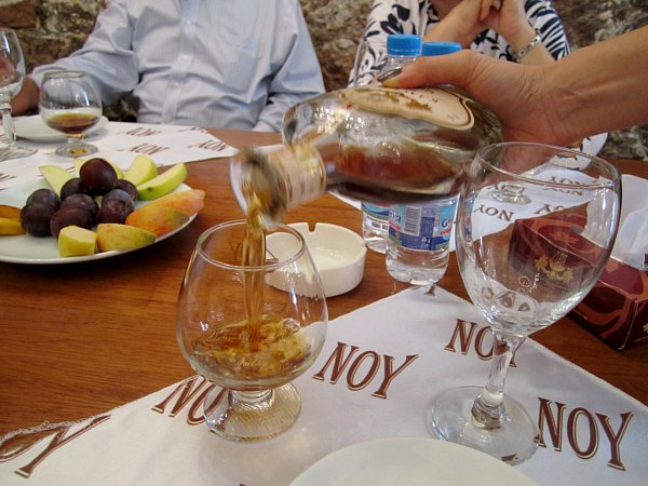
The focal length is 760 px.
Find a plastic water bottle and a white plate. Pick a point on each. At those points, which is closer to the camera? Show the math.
Plastic water bottle: pixel (421, 224), depth ~ 63.6 cm
White plate: pixel (44, 131), depth ~ 98.4 cm
Depths: 63.6 < 98.4
Answer: plastic water bottle
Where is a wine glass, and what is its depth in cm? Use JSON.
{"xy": [525, 274], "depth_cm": 49.8}
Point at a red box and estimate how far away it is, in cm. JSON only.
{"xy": [606, 295], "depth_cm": 57.1}
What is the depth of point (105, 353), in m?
0.55
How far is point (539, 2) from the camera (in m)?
1.14
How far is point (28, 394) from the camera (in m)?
0.51
